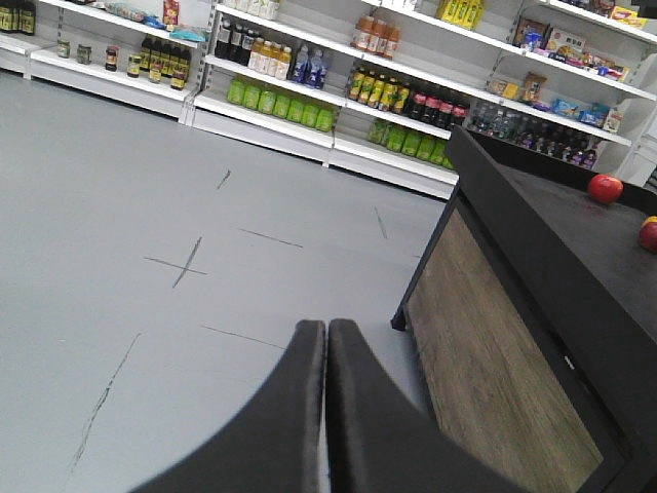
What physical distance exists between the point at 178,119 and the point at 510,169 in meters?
2.46

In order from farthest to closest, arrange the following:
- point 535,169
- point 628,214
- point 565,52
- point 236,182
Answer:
point 565,52
point 236,182
point 535,169
point 628,214

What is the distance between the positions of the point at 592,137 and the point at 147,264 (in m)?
3.07

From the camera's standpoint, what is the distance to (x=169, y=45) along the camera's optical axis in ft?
10.87

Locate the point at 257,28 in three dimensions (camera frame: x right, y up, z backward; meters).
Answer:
(-0.444, 1.289, -3.260)

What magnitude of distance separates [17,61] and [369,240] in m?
2.35

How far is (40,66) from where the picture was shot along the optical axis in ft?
10.01

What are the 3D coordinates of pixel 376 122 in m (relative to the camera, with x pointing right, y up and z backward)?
(0.345, 0.751, -3.552)

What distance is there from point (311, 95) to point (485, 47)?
1.21 metres

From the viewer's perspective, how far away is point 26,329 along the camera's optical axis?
4.448ft

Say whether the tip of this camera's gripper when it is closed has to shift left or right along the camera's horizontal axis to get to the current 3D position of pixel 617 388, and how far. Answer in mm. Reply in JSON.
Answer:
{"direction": "right", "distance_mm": 388}

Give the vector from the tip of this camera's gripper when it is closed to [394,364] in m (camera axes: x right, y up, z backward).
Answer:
(0.227, -0.420, -1.587)

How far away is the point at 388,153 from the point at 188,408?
8.257ft

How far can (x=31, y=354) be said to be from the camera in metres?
1.29

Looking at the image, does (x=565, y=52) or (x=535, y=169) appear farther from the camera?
(x=565, y=52)

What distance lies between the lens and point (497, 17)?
3.28m

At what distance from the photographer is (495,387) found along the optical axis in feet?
3.72

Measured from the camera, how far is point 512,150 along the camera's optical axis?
165.0 cm

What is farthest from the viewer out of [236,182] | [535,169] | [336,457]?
[236,182]

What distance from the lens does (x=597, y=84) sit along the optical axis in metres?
3.48

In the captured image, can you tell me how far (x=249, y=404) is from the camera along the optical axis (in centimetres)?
7.9

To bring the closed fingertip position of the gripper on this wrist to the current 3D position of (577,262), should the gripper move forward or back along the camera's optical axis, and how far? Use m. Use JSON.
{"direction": "forward", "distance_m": 0.701}

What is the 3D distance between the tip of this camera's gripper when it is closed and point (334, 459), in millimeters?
28

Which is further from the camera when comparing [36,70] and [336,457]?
[36,70]

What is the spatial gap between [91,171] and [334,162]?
60.51 inches

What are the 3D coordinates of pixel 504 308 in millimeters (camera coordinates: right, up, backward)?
(386, -171, -1109)

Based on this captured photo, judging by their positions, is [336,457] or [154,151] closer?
[336,457]
